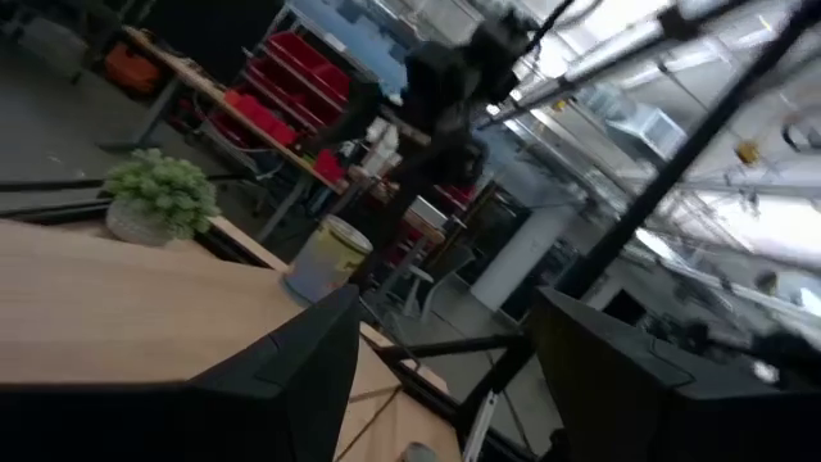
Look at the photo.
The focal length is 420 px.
Question: Can you tell me the distance from the gripper's fingers to the can, in mm? A rough figure will do.
Answer: The can sits 379 millimetres from the gripper's fingertips.

